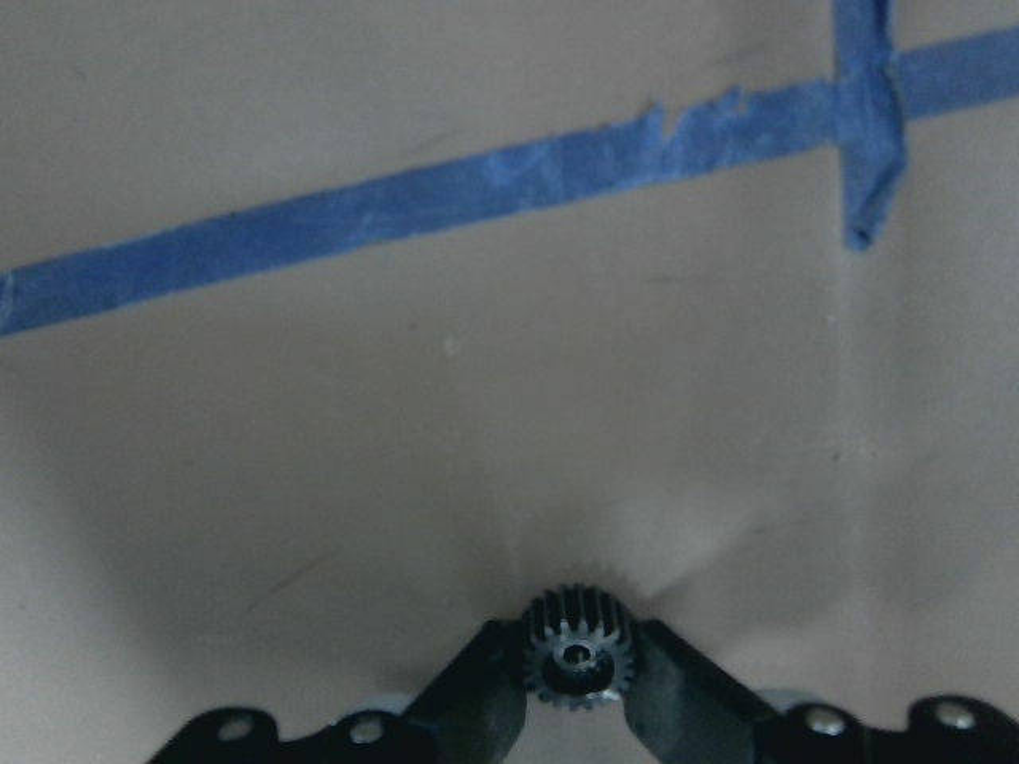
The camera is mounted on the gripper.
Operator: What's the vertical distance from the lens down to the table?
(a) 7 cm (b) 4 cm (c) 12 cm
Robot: c
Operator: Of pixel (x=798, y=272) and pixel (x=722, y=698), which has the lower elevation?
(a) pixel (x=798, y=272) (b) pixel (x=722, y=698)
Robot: a
